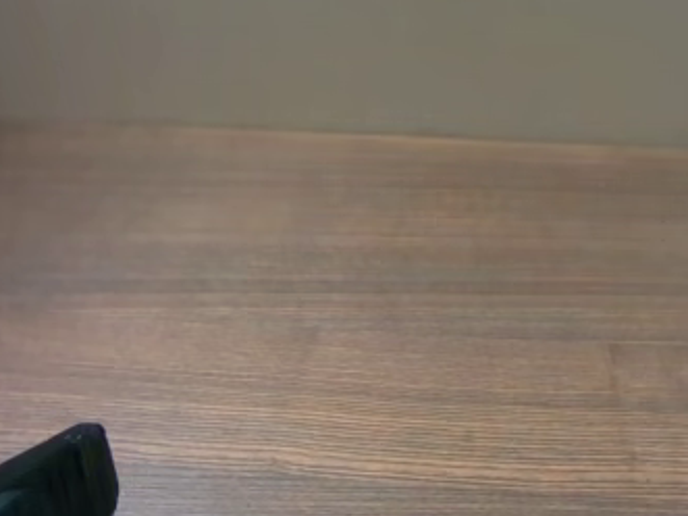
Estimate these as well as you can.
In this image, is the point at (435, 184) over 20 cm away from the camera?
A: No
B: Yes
B
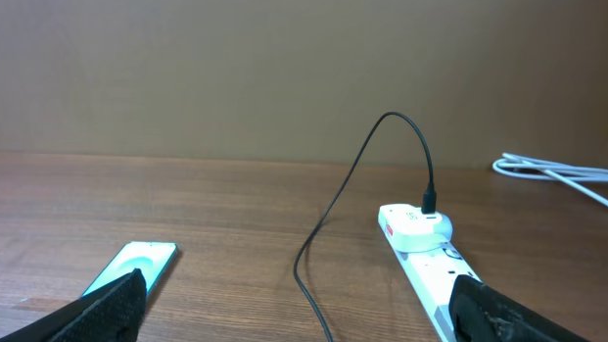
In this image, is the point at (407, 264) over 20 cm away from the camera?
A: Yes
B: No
A
